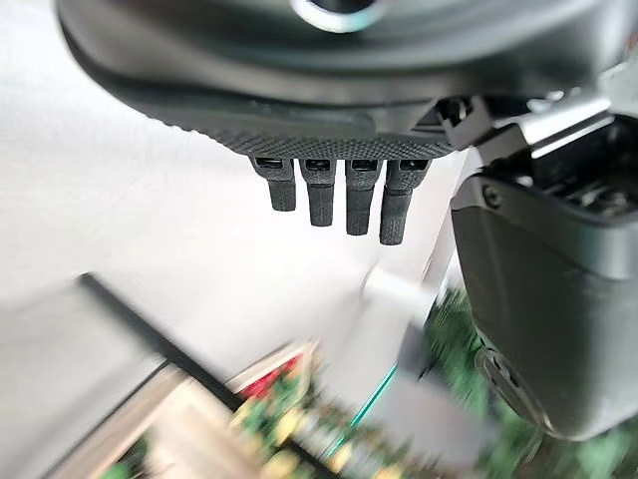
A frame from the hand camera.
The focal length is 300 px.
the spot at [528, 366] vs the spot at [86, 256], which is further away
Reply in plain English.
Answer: The spot at [86, 256] is more distant.
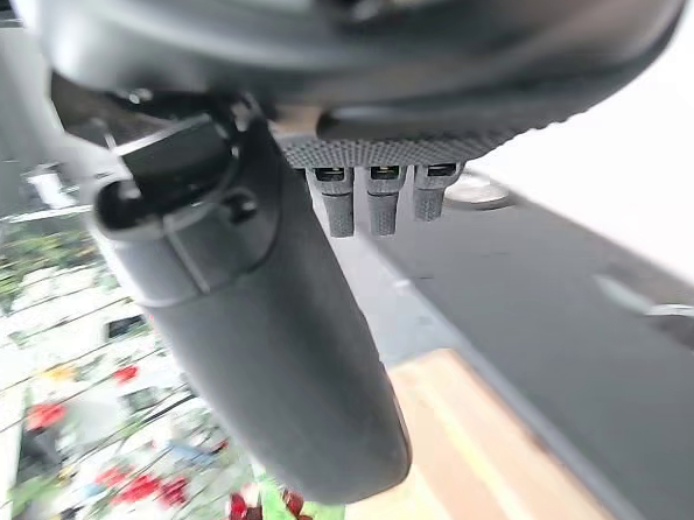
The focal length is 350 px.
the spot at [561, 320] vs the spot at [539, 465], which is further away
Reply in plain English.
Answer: The spot at [561, 320] is more distant.
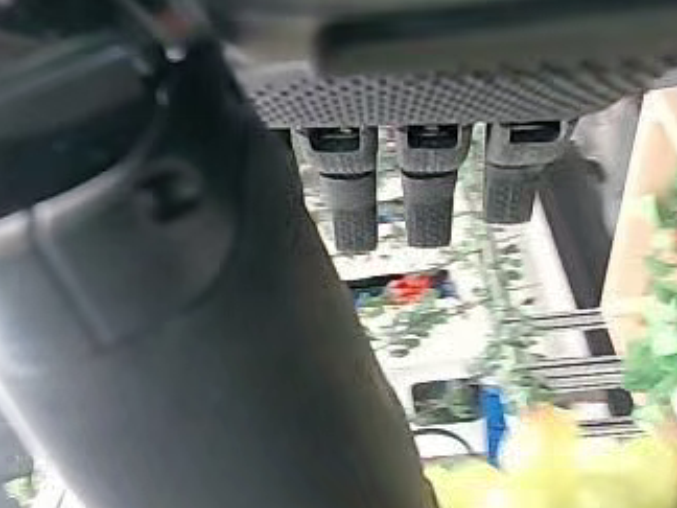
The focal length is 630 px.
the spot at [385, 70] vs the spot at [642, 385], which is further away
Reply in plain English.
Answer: The spot at [642, 385] is more distant.
